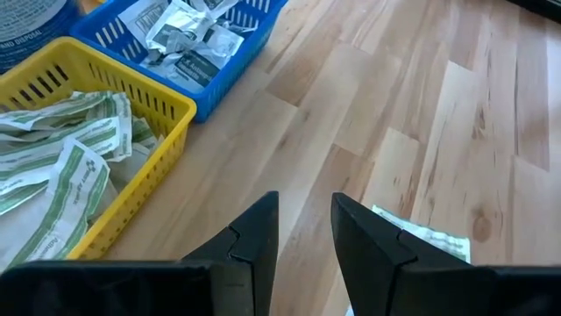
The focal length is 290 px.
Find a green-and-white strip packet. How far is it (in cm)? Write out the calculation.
Pixel: (44, 227)
Endpoints: (32, 198), (79, 238)
Size in the image = sqrt((79 - 32)^2 + (238 - 198)^2) = 62 px
Real size ≈ 3.5 cm
Depth = focal length * real size / size in the image = 290 * 3.5 / 62 = 16.4 cm
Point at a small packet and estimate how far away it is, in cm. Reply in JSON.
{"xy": [181, 20], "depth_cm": 24.2}
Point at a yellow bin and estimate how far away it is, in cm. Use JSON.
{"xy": [67, 68], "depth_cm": 20.6}
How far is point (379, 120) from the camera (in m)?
0.289
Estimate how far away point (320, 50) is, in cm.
32.1
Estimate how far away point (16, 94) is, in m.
0.183
